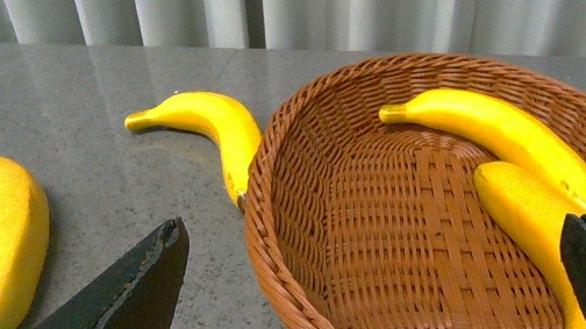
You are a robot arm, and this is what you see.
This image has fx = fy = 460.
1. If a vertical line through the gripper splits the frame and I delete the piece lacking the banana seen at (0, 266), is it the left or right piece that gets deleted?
right
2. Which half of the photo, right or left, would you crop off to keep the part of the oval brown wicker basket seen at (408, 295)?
left
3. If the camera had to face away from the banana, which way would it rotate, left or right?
right
